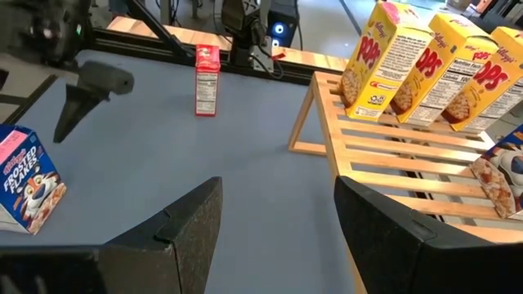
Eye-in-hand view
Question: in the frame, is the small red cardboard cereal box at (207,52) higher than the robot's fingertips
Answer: Yes

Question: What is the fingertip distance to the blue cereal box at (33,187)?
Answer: Around 0.348 m

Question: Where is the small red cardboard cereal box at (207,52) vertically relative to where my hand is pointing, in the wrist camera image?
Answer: 0.044 m up

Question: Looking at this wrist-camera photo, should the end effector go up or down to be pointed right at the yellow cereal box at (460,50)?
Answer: Up

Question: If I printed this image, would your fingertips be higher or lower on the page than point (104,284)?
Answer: Higher

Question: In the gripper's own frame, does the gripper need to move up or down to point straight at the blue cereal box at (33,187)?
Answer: Down

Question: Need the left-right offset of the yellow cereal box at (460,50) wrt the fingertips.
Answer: 0.204 m to the right

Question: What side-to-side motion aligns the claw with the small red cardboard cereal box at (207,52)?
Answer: 0.104 m to the left

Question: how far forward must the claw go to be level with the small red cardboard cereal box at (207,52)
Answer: Around 0.413 m

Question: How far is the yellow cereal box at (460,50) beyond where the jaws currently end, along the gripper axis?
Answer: Around 0.202 m

